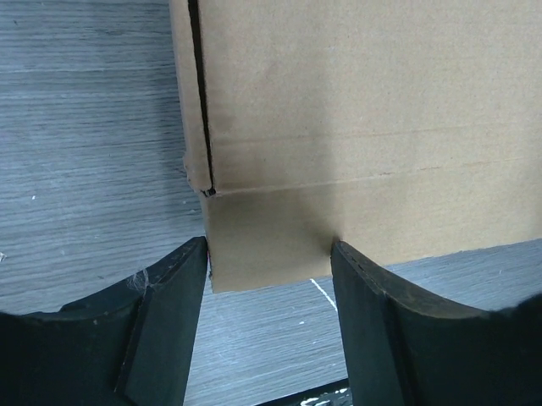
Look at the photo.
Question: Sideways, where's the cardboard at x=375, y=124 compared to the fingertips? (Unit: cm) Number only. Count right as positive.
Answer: 4.5

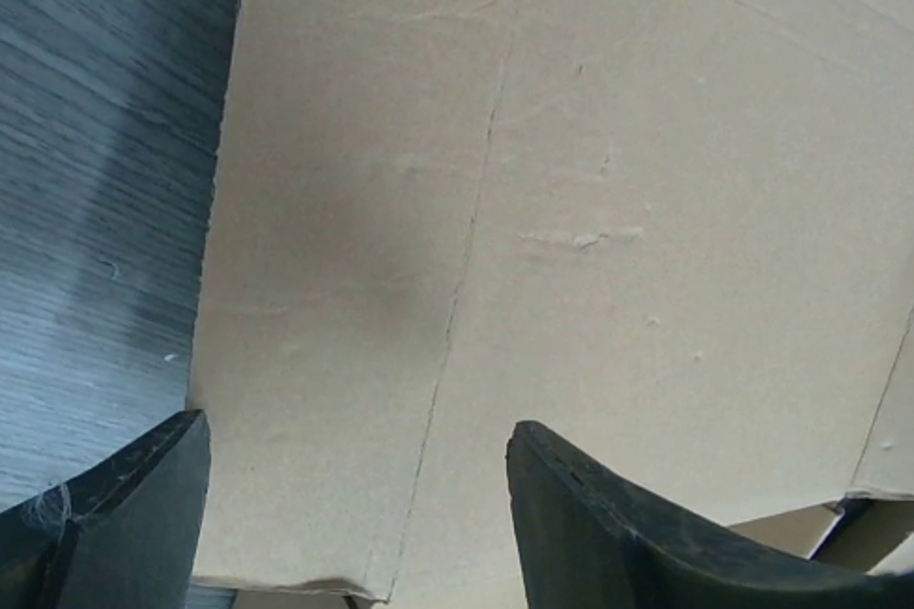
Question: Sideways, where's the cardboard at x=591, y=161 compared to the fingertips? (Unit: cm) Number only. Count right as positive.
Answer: 6.0

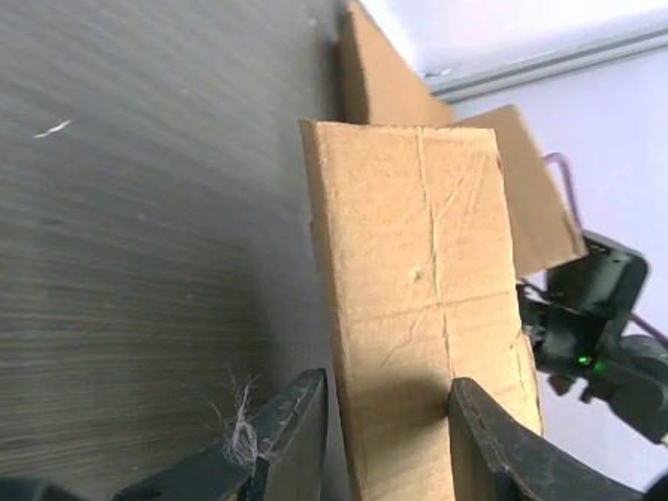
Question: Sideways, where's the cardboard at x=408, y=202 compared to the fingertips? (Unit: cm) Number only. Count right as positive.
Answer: 0.7

